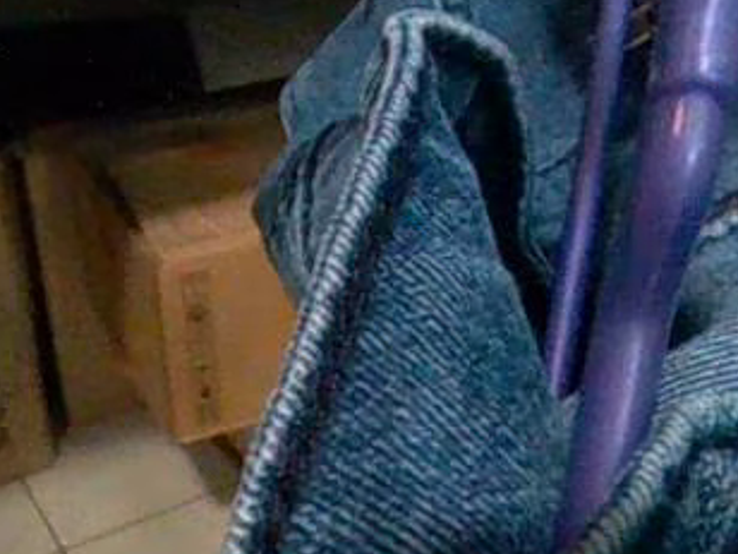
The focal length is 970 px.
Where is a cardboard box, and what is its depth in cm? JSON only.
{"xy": [188, 293], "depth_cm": 76.5}
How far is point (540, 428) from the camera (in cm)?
8.2
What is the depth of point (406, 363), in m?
0.075
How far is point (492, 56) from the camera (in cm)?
9.7
